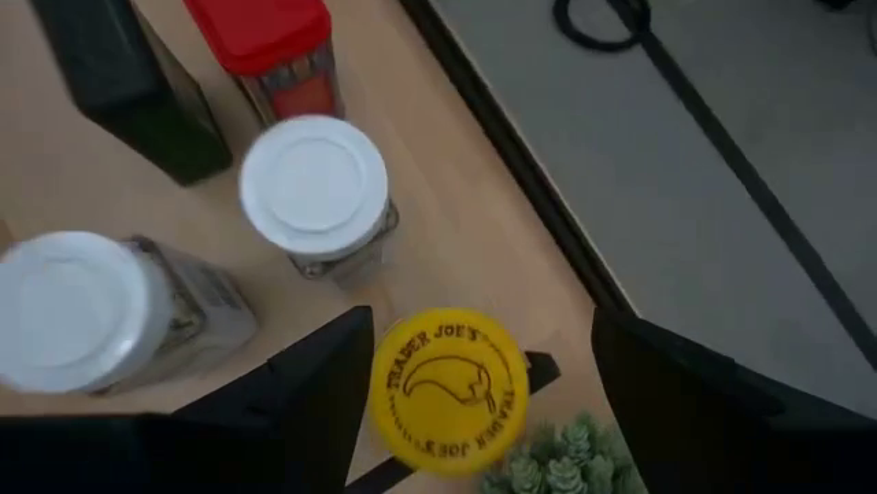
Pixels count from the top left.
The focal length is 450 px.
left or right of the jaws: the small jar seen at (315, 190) Pretty sure it's left.
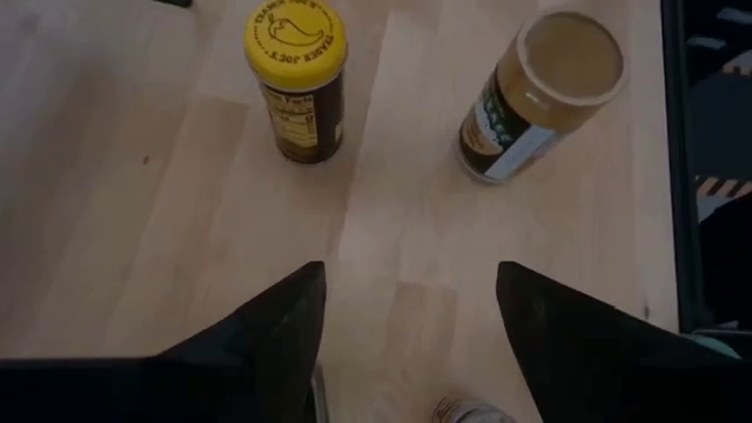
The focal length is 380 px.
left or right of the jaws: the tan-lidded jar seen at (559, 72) Pretty sure it's right.
